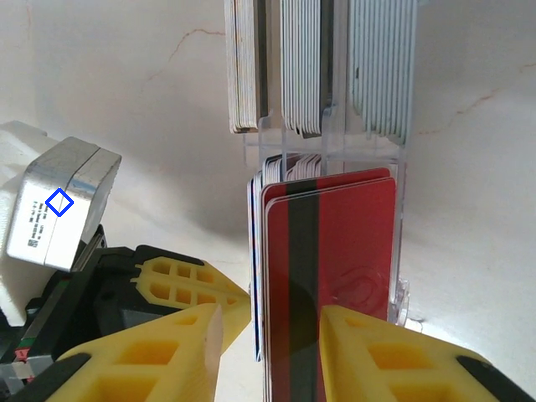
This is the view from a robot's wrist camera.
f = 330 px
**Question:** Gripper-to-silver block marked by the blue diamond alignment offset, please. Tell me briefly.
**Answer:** 75 millimetres left and 20 millimetres up, then it's aligned.

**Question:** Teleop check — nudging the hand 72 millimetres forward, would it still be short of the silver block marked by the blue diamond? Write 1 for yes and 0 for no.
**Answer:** 0

